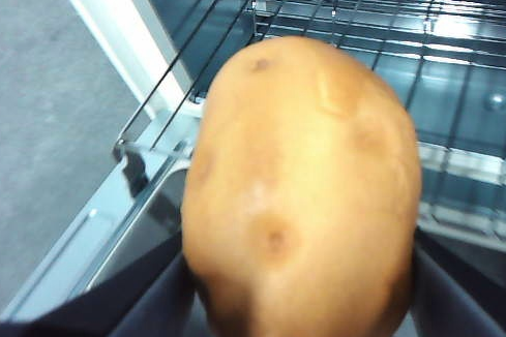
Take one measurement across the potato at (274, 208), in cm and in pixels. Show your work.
Physical span ≈ 5.2 cm
Opposite edges: (183, 199), (415, 223)
Span in the image = sqrt((415 - 183)^2 + (223 - 199)^2) = 233 px
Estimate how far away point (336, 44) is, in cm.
32.0
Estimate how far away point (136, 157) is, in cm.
27.6
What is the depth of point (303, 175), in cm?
9.0
